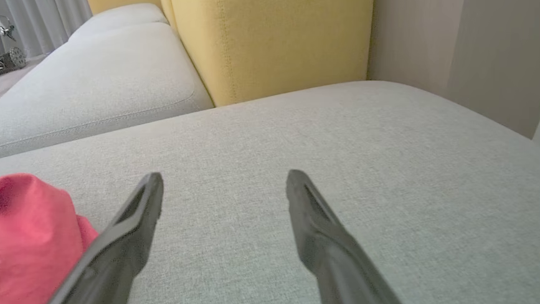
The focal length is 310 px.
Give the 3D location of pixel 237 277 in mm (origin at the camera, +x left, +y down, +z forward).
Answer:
(22, 87, 209)

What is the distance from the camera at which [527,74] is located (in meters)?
0.588

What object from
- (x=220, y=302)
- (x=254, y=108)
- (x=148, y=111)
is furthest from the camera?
(x=148, y=111)

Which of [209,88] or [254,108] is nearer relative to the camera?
[254,108]

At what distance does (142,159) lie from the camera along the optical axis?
33.6cm

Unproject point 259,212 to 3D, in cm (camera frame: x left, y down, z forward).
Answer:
(0.9, 5.0, 25.8)

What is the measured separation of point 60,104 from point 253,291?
618 millimetres

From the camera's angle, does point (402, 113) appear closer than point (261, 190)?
No

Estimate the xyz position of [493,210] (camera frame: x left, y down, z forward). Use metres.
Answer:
(-0.165, 0.044, 0.252)

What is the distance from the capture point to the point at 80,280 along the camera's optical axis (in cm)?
6.1

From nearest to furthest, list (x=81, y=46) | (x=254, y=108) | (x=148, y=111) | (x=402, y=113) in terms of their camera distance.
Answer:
(x=402, y=113), (x=254, y=108), (x=148, y=111), (x=81, y=46)

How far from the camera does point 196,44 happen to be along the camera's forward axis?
0.743 metres

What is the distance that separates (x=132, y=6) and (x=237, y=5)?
7.465 feet

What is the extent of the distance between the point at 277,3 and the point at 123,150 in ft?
1.158

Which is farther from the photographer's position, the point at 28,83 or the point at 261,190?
the point at 28,83

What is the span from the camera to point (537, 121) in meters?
0.664

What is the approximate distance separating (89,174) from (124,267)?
0.292m

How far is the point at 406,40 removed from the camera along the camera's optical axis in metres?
0.577

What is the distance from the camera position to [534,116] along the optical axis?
2.145 ft

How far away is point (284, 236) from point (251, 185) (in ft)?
0.218

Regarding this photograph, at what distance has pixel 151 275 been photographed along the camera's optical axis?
0.684 ft

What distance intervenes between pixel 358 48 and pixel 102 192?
534mm

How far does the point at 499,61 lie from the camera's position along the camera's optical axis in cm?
55.0
